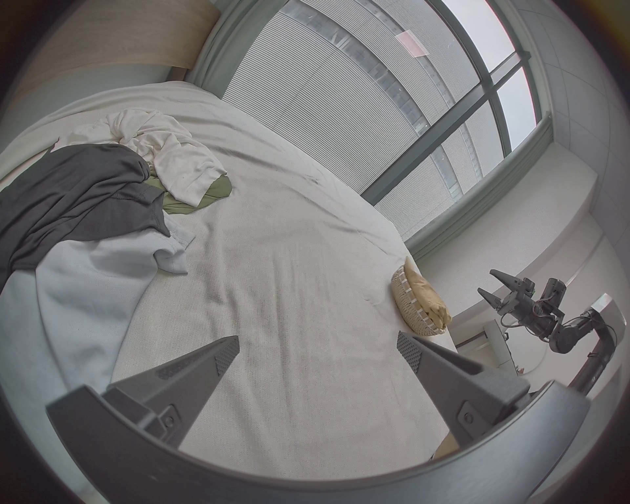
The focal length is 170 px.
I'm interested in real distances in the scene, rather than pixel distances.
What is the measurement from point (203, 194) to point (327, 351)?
335 mm

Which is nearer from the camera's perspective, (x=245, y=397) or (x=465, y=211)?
(x=245, y=397)

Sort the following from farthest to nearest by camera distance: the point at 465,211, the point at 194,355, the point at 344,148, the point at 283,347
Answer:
1. the point at 465,211
2. the point at 344,148
3. the point at 283,347
4. the point at 194,355

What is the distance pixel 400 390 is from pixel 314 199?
1.911ft

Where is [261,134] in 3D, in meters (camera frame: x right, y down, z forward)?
(-0.246, -0.548, 0.672)

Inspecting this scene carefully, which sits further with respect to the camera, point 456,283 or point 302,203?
point 456,283

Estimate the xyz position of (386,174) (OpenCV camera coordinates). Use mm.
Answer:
(602, -648, 1284)

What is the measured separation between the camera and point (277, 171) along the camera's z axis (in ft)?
1.676

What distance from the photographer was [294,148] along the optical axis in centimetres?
88.7

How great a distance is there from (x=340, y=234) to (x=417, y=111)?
1292 millimetres

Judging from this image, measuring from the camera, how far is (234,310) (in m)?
0.199

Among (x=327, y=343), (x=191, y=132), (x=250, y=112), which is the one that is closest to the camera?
(x=327, y=343)

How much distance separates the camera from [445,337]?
695 millimetres

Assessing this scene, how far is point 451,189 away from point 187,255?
78.47 inches

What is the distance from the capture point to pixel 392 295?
515 mm

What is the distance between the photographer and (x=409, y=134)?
42.05 inches

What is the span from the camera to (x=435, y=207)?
146.8cm

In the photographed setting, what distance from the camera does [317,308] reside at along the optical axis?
29.1cm

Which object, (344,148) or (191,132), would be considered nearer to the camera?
(191,132)

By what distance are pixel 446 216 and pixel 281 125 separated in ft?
5.475

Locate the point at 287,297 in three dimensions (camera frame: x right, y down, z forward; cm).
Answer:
(-4.3, 7.2, 26.6)

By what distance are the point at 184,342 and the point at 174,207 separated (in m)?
0.196

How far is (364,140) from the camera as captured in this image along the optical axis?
1.100 metres
